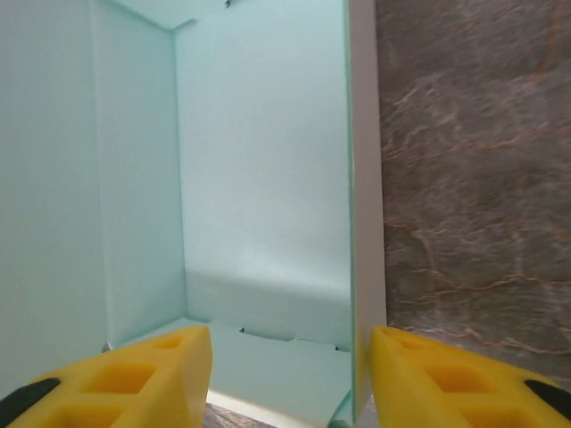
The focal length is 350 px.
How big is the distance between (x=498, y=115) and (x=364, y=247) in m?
0.055

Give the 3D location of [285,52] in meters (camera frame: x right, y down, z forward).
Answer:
(-0.002, -0.061, 0.133)

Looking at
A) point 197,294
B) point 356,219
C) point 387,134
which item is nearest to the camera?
point 356,219

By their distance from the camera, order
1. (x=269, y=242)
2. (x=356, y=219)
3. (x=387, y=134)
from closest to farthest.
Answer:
1. (x=356, y=219)
2. (x=387, y=134)
3. (x=269, y=242)

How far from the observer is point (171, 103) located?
0.164 m

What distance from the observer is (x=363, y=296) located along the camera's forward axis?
93 mm

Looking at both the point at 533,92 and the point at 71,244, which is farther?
the point at 71,244

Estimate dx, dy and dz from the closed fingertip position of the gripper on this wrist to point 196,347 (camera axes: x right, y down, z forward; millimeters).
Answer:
(-22, -3, -13)

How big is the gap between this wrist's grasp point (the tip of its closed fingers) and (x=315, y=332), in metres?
0.043

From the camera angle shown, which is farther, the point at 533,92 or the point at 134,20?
the point at 134,20

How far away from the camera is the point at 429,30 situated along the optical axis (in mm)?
109

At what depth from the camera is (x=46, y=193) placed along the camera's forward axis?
12.2 centimetres

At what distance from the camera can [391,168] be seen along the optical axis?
117 mm

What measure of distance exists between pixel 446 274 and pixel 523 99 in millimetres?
55

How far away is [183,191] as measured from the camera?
169mm

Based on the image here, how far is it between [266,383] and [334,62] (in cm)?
11.3

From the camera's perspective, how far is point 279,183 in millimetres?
138

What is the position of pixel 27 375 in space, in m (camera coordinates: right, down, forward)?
(-0.088, 0.056, 0.117)

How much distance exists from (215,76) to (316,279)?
9.7 cm

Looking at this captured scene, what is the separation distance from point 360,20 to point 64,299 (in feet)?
0.453

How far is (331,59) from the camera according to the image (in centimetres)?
12.3

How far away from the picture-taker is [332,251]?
0.128m

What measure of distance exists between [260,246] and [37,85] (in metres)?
0.098

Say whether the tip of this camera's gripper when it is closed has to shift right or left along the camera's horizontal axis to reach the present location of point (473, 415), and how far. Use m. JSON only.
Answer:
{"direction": "right", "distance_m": 0.031}

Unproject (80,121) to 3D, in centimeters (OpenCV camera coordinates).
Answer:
(-7.9, -3.4, 13.1)

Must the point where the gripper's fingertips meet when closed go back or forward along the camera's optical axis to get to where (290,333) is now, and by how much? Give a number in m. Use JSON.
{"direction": "forward", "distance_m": 0.047}
